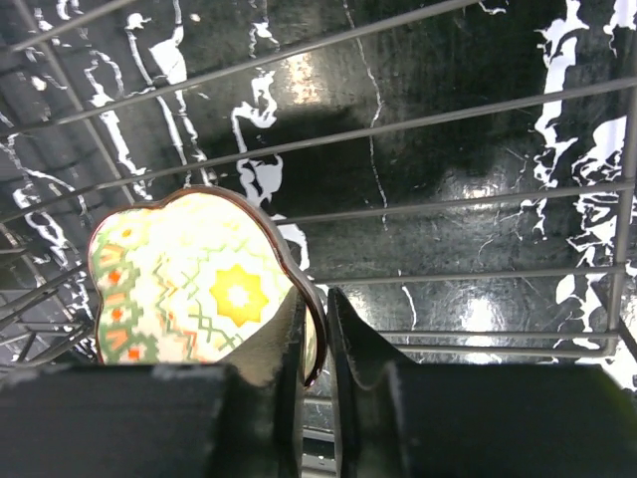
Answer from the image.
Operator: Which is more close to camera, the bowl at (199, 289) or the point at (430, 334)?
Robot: the bowl at (199, 289)
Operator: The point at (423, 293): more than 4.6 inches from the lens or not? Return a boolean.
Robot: true
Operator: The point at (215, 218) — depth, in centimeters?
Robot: 15.2 centimeters
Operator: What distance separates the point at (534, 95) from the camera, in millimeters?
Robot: 128 millimeters
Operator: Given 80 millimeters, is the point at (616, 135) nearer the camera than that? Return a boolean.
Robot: false
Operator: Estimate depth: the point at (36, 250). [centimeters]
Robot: 26.9 centimeters
